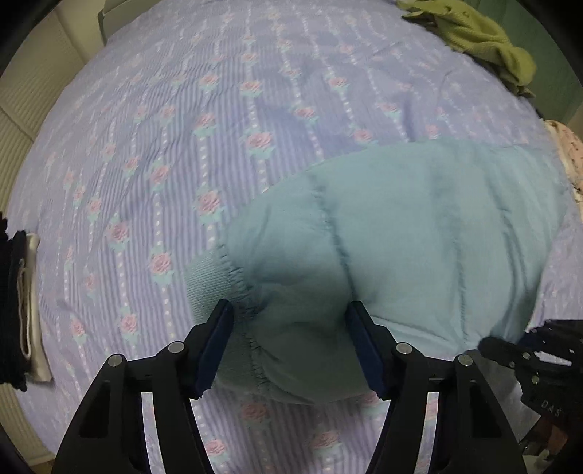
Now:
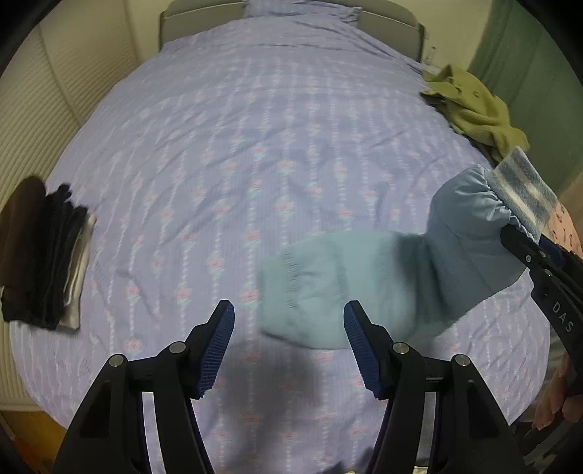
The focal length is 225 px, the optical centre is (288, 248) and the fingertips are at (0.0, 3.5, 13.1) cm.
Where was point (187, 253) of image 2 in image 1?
[121, 257]
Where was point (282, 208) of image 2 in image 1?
[255, 143]
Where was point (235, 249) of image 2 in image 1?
[186, 232]
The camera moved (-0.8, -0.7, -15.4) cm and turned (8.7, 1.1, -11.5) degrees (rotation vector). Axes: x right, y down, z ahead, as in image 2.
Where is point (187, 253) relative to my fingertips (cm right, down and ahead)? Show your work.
Match in image 1: (121, 257)
Lens distortion: too large to triangulate
Estimated depth ≈ 32.0 cm
Right of the camera ≈ -15.4 cm
Down from the camera ≈ 0.9 cm
From the fingertips = (right, down, depth) - fingertips = (-15.4, 0.9, 32.0) - (0.0, 3.5, 13.1) = (-15.4, -2.6, 18.9) cm
Between the fingers? no
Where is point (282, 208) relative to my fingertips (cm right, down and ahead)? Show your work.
Match in image 1: (255, 143)
Lens distortion: too large to triangulate
Estimated depth ≈ 35.0 cm
Right of the camera = (x - centre x) × depth / focal length = (282 - 288) × 35.0 / 225 = -0.9 cm
Down from the camera = (y - centre y) × depth / focal length = (208 - 248) × 35.0 / 225 = -6.2 cm
From the fingertips = (right, down, depth) - fingertips = (-0.9, -6.2, 35.0) - (0.0, 3.5, 13.1) = (-0.9, -9.7, 21.9) cm
Between the fingers? no
